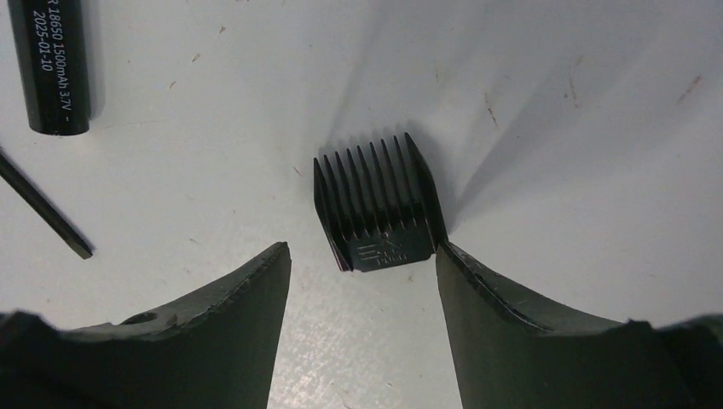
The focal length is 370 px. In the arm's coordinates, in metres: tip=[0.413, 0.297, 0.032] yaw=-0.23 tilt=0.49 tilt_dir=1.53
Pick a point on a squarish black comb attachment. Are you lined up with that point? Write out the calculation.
Squarish black comb attachment: pixel (375, 191)
Going straight down, the gripper lands at: (364, 243)
Error right in the picture: about 0.005 m
Error up in the picture: about 0.022 m
Picture right, in the arm's axes = (cos(yaw), sin(yaw)) = (cos(-0.23), sin(-0.23)) = (0.974, -0.228)
Picture up, in the arm's axes = (-sin(yaw), cos(yaw)) = (0.228, 0.974)
Move = error right * picture right + error up * picture up = 0.005 * (0.974, -0.228) + 0.022 * (0.228, 0.974) = (0.010, 0.020) m
New position = tip + move = (0.413, 0.297) + (0.010, 0.020) = (0.423, 0.317) m
Length of the move = sqrt(0.010^2 + 0.020^2) = 0.022 m
Lined up (within 0.02 m)? 0.022 >= 0.02, so no
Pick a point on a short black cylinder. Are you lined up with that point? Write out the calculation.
Short black cylinder: pixel (46, 19)
Going straight down, the gripper lands at: (364, 243)
Error right in the picture: about -0.105 m
Error up in the picture: about 0.084 m
Picture right, in the arm's axes = (cos(yaw), sin(yaw)) = (cos(-0.23), sin(-0.23)) = (0.974, -0.228)
Picture up, in the arm's axes = (-sin(yaw), cos(yaw)) = (0.228, 0.974)
Move = error right * picture right + error up * picture up = -0.105 * (0.974, -0.228) + 0.084 * (0.228, 0.974) = (-0.083, 0.106) m
New position = tip + move = (0.413, 0.297) + (-0.083, 0.106) = (0.330, 0.403) m
Length of the move = sqrt((-0.083)^2 + 0.106^2) = 0.135 m
Lined up (within 0.02 m)? 0.135 >= 0.02, so no
